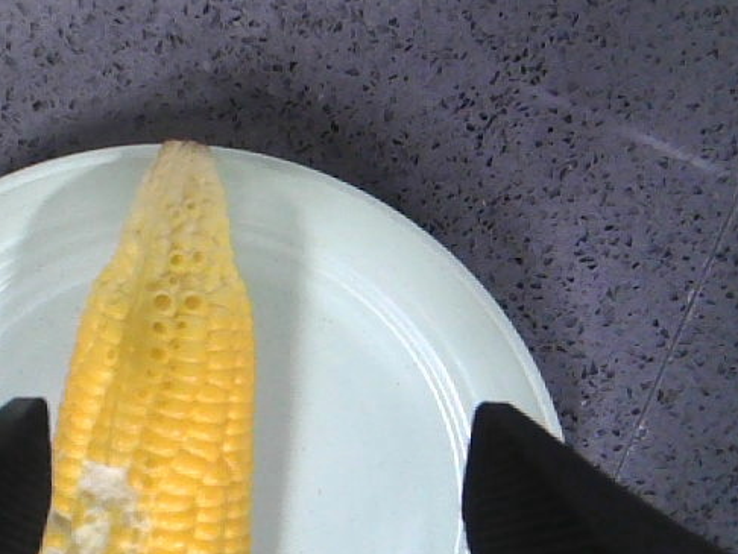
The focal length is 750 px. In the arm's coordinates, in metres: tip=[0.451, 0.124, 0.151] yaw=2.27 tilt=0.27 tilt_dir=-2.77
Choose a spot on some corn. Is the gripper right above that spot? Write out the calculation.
Corn: at (167, 384)
Going straight down, the gripper lands at: (251, 400)
Offset right in the image ≈ -0.017 m
Offset up in the image ≈ 0.004 m
Image right, in the arm's axes = (cos(yaw), sin(yaw)) = (cos(2.27), sin(2.27)) = (-0.644, 0.765)
Image up, in the arm's axes = (-sin(yaw), cos(yaw)) = (-0.765, -0.644)
Move = offset right * image right + offset up * image up = -0.017 * (-0.644, 0.765) + 0.004 * (-0.765, -0.644) = (0.008, -0.016) m
New position = tip + move = (0.451, 0.124) + (0.008, -0.016) = (0.459, 0.108) m
Length of the move = sqrt(0.008^2 + (-0.016)^2) = 0.018 m
Lined up (within 0.02 m)? 0.018 < 0.02, so yes
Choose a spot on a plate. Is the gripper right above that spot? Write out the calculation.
Plate: at (387, 384)
Going straight down, the gripper lands at: (251, 400)
Offset right in the image ≈ 0.038 m
Offset up in the image ≈ -0.007 m (as if seen from straight overhead; perspective puts the point's pixel above the landing spot)
Image right, in the arm's axes = (cos(yaw), sin(yaw)) = (cos(2.27), sin(2.27)) = (-0.644, 0.765)
Image up, in the arm's axes = (-sin(yaw), cos(yaw)) = (-0.765, -0.644)
Move = offset right * image right + offset up * image up = 0.038 * (-0.644, 0.765) + (-0.007) * (-0.765, -0.644) = (-0.019, 0.034) m
New position = tip + move = (0.451, 0.124) + (-0.019, 0.034) = (0.432, 0.158) m
Length of the move = sqrt((-0.019)^2 + 0.034^2) = 0.039 m
Lined up (within 0.02 m)? 0.039 >= 0.02, so no
